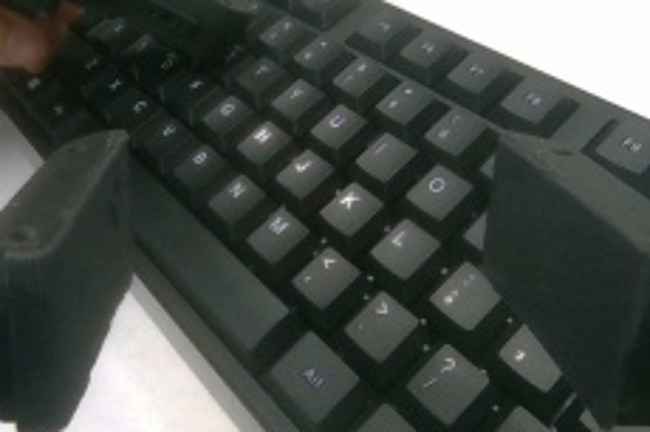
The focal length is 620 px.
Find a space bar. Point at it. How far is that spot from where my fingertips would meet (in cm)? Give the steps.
Where the fingertips would meet: at (301, 165), depth ≈ 11.2 cm
Space bar: at (247, 317), depth ≈ 15.7 cm
Ahead = object depth - fingertip depth = 15.7 - 11.2 = 4.5 cm
Right of the fingertips ≈ -1.0 cm
Down from the fingertips ≈ 4.2 cm
Straight-line distance = √(ahead² + right² + down²) = √(4.5² + (-1.0)² + 4.2²) = 6.2 cm
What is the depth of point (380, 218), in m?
0.166
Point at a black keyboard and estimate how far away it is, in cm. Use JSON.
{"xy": [315, 145], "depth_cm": 19.0}
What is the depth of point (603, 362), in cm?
7.3
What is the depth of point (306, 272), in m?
0.160
